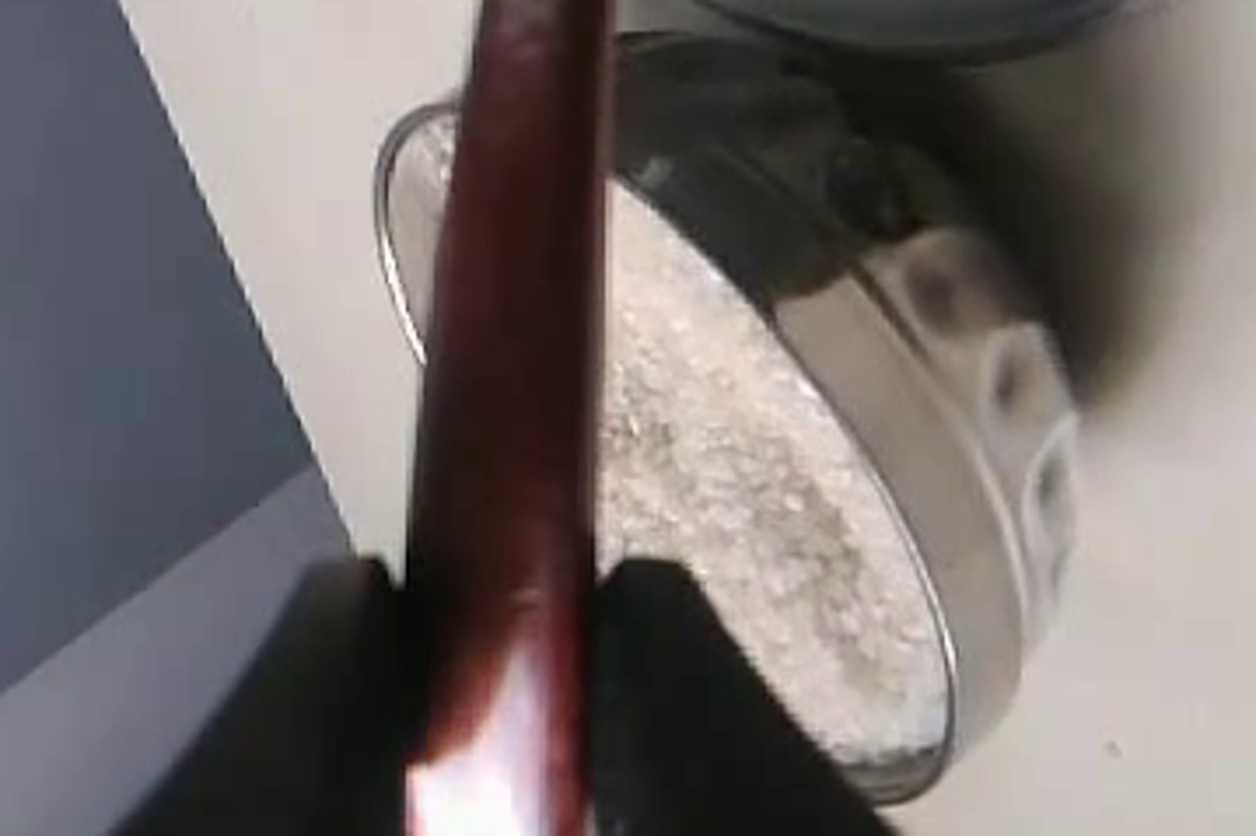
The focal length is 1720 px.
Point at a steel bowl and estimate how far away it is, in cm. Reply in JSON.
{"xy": [820, 215], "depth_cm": 24.0}
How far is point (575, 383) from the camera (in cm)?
11.2
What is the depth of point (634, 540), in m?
0.332
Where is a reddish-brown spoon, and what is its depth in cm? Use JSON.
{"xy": [509, 397], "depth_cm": 11.2}
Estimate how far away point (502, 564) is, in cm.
11.2
